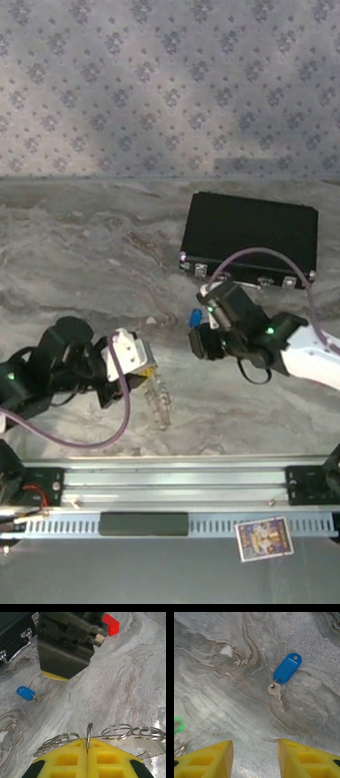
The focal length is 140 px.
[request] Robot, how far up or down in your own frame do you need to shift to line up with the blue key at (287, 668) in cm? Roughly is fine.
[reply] 3 up
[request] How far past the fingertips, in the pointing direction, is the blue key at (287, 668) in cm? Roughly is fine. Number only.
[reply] 11
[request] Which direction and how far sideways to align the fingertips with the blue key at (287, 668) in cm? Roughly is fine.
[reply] 4 to the right
